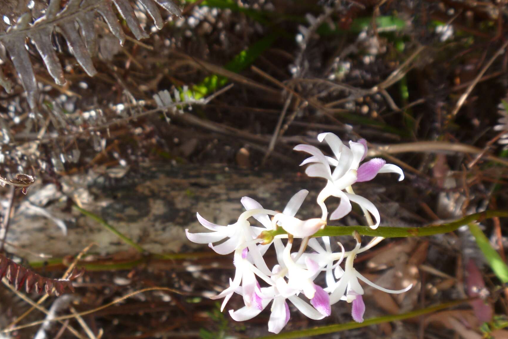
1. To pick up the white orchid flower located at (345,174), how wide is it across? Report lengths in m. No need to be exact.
About 0.03 m
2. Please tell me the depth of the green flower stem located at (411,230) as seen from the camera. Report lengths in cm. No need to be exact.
About 17 cm
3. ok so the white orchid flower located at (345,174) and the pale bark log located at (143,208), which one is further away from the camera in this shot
The pale bark log
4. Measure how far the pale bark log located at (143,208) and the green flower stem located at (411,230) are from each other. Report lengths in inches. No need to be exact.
About 5 in
